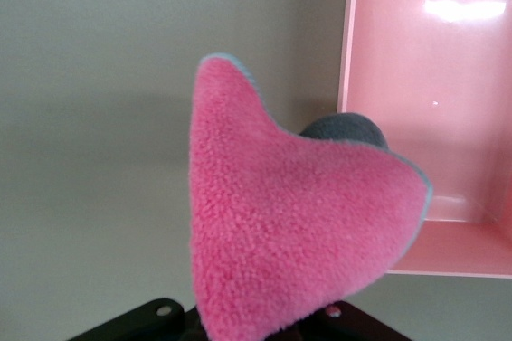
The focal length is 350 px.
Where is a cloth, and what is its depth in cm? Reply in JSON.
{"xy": [290, 225], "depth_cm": 11.1}
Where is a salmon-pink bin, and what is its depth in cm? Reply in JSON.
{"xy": [464, 109], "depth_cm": 41.0}
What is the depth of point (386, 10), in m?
0.380
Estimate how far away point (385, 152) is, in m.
0.142
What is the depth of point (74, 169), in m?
0.443
